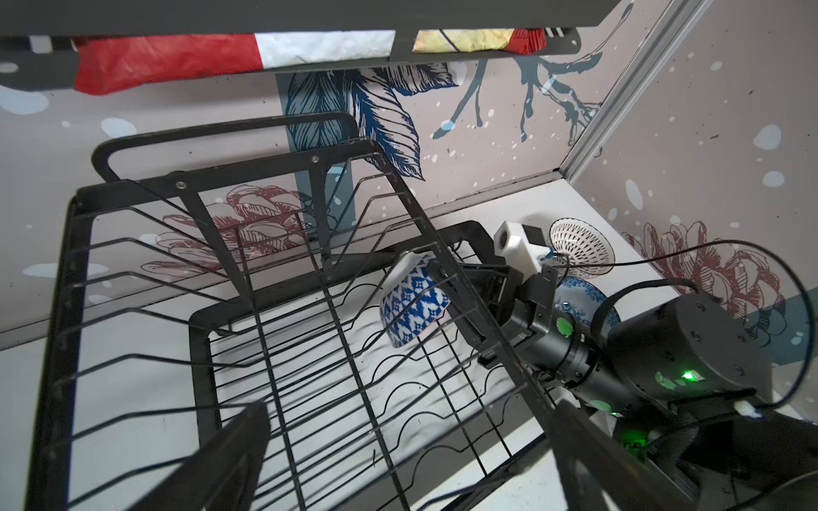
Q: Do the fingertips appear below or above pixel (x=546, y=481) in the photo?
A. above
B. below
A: A.
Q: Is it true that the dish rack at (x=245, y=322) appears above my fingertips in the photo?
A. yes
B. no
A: A.
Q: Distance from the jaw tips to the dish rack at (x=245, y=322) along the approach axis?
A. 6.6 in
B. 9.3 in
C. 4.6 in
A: B.
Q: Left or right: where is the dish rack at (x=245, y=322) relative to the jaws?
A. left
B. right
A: A.
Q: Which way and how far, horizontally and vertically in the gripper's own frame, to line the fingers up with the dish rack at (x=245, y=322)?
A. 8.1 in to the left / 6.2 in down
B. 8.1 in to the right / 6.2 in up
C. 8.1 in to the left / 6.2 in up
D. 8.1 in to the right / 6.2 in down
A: A.
